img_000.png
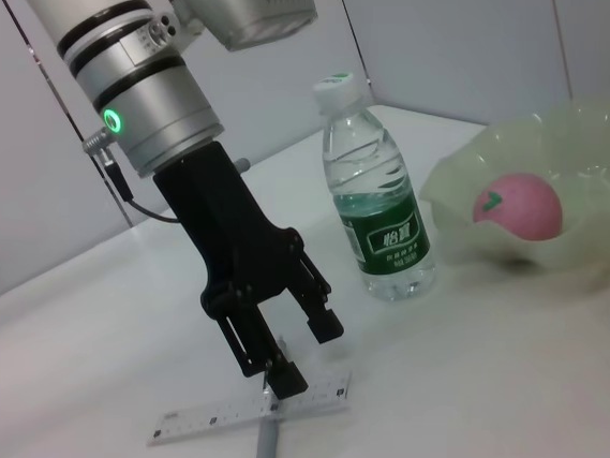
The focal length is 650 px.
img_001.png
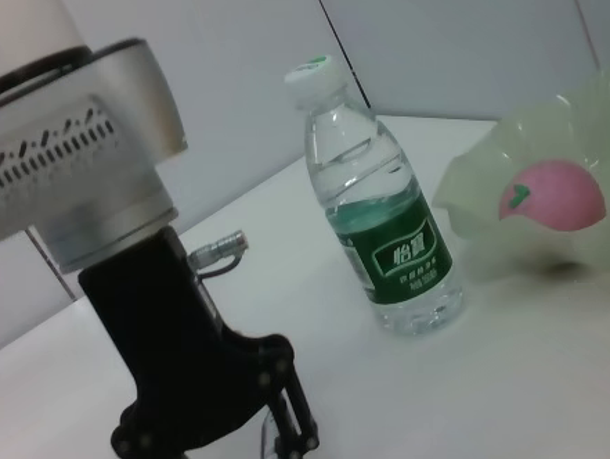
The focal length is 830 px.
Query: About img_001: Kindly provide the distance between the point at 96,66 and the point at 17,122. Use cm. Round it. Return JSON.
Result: {"answer_cm": 3}
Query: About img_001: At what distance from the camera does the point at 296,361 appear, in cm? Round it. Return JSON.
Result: {"answer_cm": 57}
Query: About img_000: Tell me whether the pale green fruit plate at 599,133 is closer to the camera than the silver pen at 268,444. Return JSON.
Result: {"answer": false}
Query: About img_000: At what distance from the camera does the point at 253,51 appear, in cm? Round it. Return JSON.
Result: {"answer_cm": 89}
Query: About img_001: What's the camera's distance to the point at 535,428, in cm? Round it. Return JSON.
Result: {"answer_cm": 41}
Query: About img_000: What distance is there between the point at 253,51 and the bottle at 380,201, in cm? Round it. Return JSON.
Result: {"answer_cm": 49}
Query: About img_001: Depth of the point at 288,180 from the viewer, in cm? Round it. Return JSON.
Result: {"answer_cm": 93}
